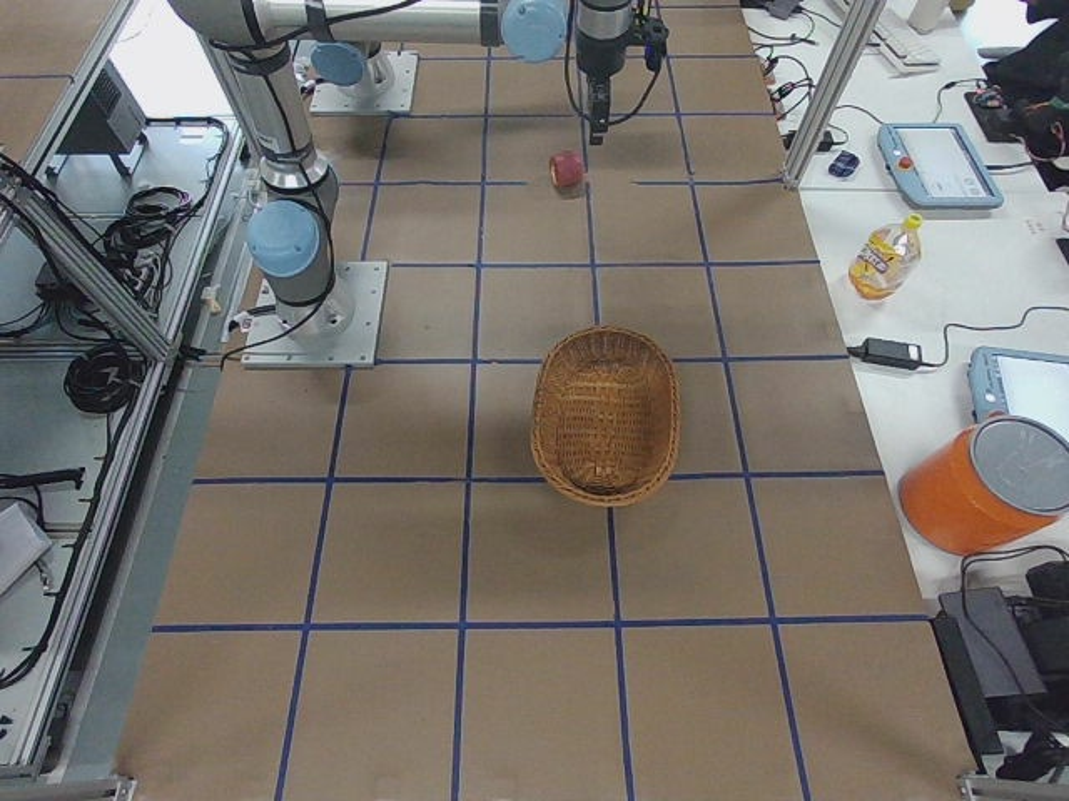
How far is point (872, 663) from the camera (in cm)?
91.3
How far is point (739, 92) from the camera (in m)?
1.577
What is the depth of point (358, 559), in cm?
99.7
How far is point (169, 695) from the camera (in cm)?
89.8
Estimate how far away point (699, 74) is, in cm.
162.5
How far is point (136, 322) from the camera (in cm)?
184.2
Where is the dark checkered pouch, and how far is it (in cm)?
(844, 164), 152.2 cm
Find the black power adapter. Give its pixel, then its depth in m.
(906, 356), 1.255 m
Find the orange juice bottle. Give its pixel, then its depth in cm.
(887, 254), 124.4 cm
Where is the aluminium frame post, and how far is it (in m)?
(851, 34), 1.104 m
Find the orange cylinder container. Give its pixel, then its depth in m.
(984, 484), 0.918 m
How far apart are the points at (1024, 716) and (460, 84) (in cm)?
172.0
